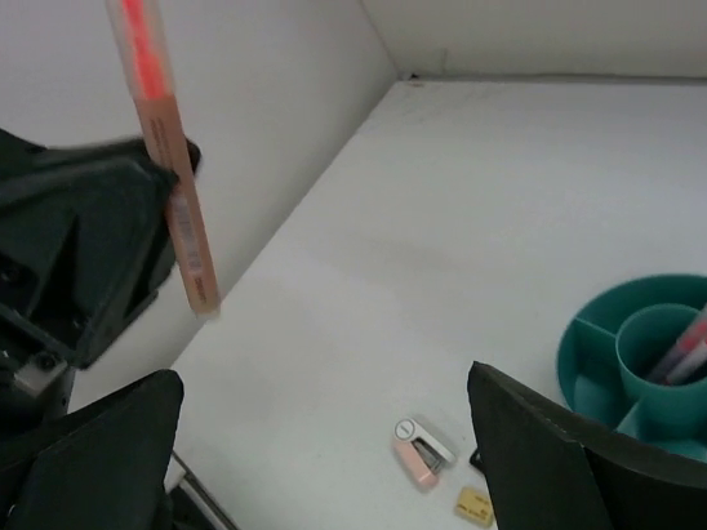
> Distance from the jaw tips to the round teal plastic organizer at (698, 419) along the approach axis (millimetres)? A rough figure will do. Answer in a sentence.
In the pointing direction, the distance still to close between the jaws and the round teal plastic organizer at (698, 419) is 81 millimeters.
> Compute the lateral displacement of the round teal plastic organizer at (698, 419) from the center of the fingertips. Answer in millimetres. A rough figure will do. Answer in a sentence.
Compared with the fingertips, the round teal plastic organizer at (698, 419) sits off to the side by 246 millimeters to the right.
